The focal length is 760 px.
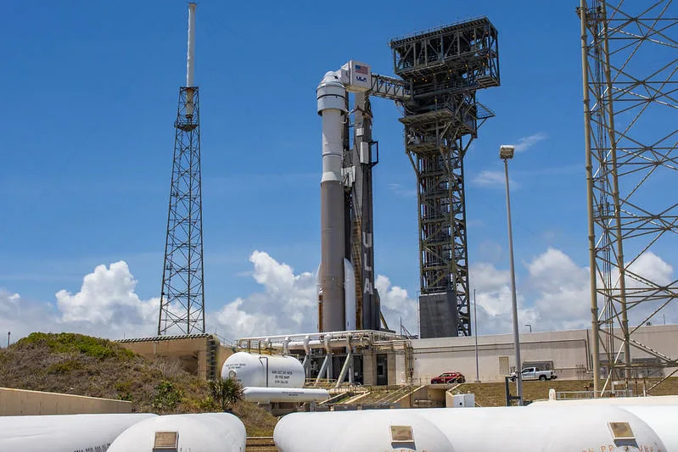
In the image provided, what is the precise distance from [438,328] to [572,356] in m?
18.6

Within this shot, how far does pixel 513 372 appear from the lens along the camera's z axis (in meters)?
58.1

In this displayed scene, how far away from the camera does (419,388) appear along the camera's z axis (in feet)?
187

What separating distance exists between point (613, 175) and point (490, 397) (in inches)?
748

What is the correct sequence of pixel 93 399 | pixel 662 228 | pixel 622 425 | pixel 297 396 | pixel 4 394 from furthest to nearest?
pixel 297 396, pixel 662 228, pixel 93 399, pixel 4 394, pixel 622 425

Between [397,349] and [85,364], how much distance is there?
34.0m

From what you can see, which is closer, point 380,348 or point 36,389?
point 36,389

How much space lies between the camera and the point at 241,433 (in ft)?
60.5

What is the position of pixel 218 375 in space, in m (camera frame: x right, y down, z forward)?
(-8.25, 10.23, 52.06)

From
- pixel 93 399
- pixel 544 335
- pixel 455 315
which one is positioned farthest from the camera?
pixel 455 315

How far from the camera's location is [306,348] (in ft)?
237

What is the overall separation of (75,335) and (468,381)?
3513 centimetres

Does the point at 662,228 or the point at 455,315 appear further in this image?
the point at 455,315

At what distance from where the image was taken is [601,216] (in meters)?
39.1

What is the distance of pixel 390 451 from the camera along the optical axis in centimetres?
1313

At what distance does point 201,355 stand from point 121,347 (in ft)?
21.8

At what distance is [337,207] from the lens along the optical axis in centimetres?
7538

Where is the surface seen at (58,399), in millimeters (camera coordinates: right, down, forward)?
(-9269, 5758, 25156)

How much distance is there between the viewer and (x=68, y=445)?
615 inches

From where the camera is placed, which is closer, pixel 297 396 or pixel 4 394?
pixel 4 394

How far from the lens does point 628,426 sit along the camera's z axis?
1317 centimetres

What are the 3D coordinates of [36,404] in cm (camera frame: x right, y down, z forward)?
(-950, 559, 2383)

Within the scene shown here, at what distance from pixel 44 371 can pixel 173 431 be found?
3114 centimetres
